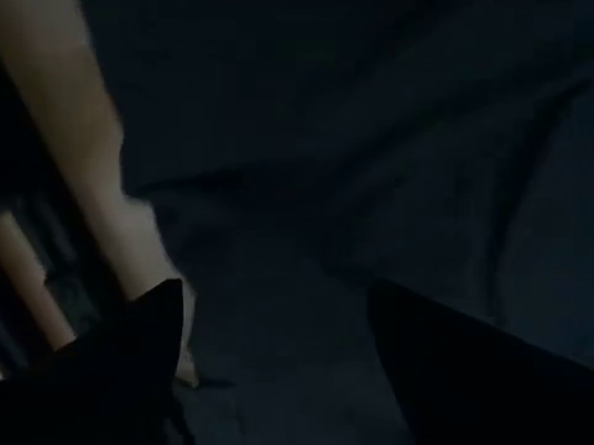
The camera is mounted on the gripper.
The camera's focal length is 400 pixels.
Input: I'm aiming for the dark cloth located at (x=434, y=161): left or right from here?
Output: right
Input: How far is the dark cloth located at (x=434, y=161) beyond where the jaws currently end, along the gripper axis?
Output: 2.1 in
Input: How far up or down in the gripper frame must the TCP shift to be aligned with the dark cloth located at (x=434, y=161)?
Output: up 1.1 in
